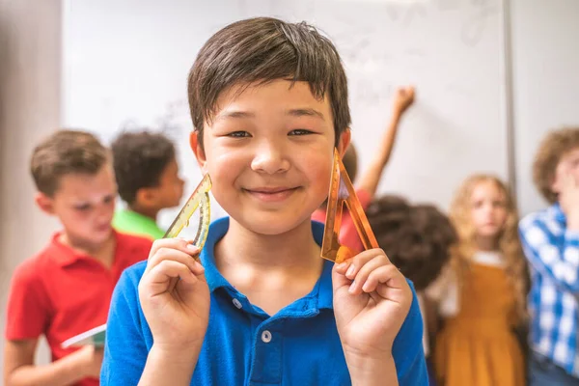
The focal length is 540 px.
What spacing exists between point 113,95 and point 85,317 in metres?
1.08

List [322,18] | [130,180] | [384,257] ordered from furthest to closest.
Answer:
[322,18]
[130,180]
[384,257]

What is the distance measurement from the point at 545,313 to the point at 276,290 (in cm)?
137

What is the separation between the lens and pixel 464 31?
1996 mm

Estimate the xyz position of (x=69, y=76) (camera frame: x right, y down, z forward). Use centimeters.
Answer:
(-82, -43, 200)

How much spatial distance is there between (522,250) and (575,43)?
31.2 inches

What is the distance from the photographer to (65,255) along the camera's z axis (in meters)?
1.23

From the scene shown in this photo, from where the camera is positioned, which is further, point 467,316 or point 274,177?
point 467,316

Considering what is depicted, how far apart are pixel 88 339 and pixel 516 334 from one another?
1.56 m

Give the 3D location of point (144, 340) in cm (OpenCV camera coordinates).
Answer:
(-18, 19, 68)

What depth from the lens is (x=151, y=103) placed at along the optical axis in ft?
6.65

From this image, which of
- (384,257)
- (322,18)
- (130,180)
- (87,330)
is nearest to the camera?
(384,257)

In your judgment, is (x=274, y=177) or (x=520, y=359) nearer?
(x=274, y=177)

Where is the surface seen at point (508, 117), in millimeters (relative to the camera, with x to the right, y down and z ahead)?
(813, -282, 1999)

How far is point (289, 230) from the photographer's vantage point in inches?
29.3

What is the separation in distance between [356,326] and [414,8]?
5.41 ft

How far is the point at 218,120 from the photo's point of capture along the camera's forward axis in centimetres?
67

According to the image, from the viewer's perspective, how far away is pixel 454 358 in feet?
5.99

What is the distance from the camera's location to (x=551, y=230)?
175 cm

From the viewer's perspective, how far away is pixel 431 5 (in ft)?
6.57

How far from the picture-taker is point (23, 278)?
117 cm

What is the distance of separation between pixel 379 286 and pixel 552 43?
5.64 feet
